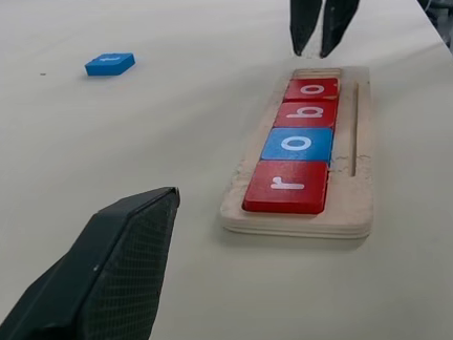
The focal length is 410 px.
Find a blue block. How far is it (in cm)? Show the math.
Pixel: (287, 144)
Edge pixels: (266, 142), (331, 146)
Apparent size = √((331 - 266)² + (146 - 142)²) = 65 px
Real size ≈ 3.0 cm
Depth = focal length × real size / apparent size = 410 × 3.0 / 65 = 18.9 cm
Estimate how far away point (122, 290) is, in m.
0.067
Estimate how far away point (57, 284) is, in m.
0.060
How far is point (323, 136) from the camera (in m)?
0.193
